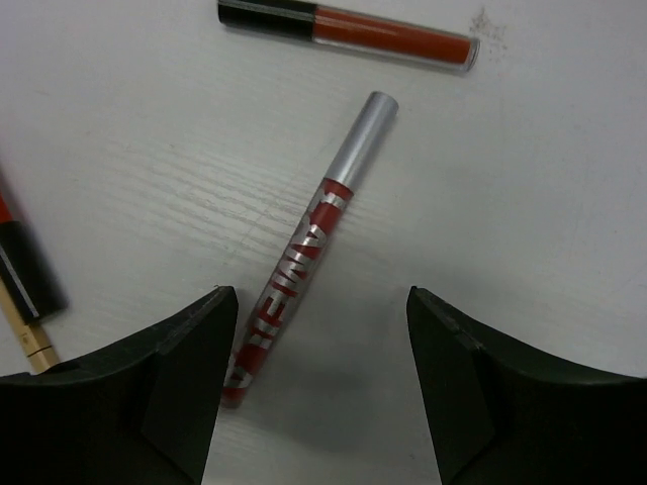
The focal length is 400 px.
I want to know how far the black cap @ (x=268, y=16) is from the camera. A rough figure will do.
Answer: 15 centimeters.
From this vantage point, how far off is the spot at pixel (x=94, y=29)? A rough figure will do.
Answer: 16 centimeters.
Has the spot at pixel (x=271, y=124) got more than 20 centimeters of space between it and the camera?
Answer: No.
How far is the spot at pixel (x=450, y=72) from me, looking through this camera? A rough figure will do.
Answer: 16 centimeters.
